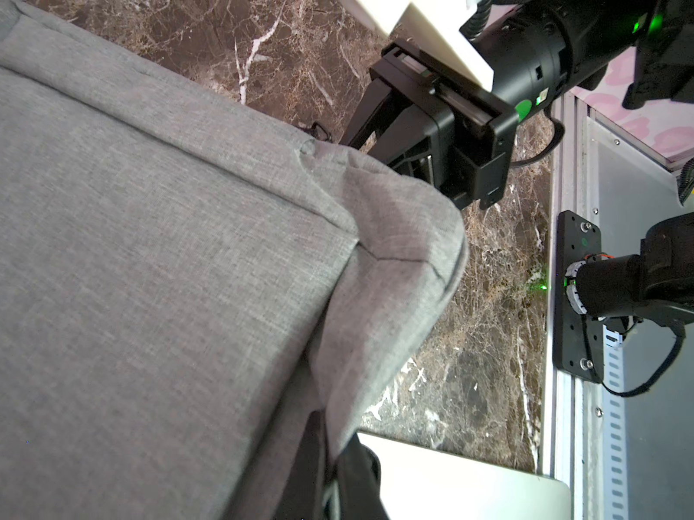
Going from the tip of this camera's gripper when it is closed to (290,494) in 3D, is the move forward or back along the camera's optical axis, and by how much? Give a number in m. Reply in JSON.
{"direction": "back", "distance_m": 0.034}

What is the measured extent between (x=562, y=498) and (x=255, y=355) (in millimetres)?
393

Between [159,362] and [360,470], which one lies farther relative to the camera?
[159,362]

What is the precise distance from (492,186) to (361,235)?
0.346 ft

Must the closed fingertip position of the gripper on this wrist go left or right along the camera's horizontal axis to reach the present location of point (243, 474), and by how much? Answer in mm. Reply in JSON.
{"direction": "left", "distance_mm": 27}

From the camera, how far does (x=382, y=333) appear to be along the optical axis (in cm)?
8.2

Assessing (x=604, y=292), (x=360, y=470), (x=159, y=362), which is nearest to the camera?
(x=360, y=470)

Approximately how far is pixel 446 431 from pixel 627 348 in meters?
0.315

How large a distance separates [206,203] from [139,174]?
32 mm

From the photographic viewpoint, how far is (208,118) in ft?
0.411

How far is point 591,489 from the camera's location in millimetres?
345

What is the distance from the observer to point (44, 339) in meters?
0.095

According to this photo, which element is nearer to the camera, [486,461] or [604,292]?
[486,461]

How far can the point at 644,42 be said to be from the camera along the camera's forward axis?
0.161 metres

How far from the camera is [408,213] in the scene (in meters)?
0.102

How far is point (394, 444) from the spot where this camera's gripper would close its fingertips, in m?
0.187

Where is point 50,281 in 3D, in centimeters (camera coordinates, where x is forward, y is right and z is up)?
(9.9, -10.8, -0.7)

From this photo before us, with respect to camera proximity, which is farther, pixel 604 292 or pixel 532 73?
pixel 604 292

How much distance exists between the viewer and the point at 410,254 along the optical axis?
0.094 meters

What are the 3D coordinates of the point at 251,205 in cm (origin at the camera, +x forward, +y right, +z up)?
(11.3, -3.8, 2.0)

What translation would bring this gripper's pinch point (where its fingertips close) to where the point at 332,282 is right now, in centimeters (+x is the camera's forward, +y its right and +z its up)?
(0.8, 0.0, 4.3)

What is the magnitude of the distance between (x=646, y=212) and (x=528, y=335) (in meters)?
0.356

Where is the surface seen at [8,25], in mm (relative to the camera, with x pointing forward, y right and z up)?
(129, -163, 106)

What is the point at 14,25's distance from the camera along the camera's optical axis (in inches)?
5.12

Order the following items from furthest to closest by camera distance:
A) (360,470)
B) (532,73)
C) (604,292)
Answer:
(604,292), (532,73), (360,470)

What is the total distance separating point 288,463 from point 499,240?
1.162 feet

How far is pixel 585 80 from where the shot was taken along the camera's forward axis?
192 millimetres
